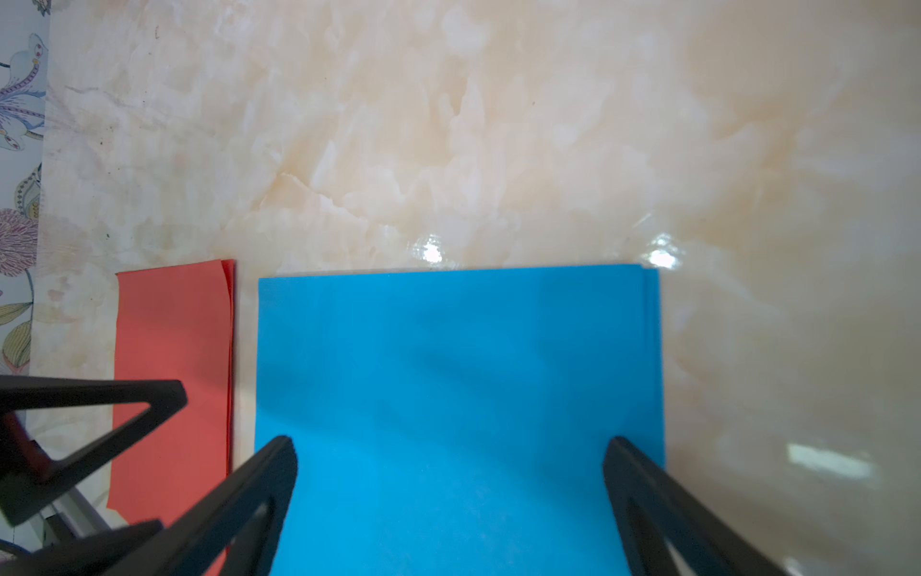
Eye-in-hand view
How far forward along the approach axis does the red paper at 174,329 sit relative to the gripper's fingertips?
A: 13 centimeters B: 36 centimeters C: 22 centimeters
Answer:
A
Report fingertip-to-blue paper at 452,390 range. A rough figure will do.
Answer:
3 centimeters.
The red paper at 174,329 sits on which side of the fingers, left or right?
A: right B: left
Answer:
B
